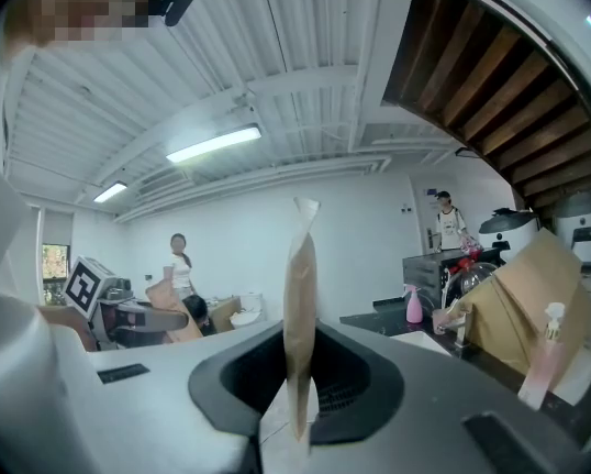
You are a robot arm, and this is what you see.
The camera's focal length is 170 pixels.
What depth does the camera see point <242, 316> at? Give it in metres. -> Approximately 2.353 metres.
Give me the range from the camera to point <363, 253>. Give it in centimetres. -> I'd say 255.2 centimetres.
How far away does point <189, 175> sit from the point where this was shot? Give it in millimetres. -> About 2430 millimetres.
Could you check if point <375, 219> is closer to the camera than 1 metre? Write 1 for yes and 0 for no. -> 0
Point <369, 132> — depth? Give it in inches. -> 80.5 inches or so.
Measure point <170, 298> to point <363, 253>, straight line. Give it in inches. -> About 105.3 inches.
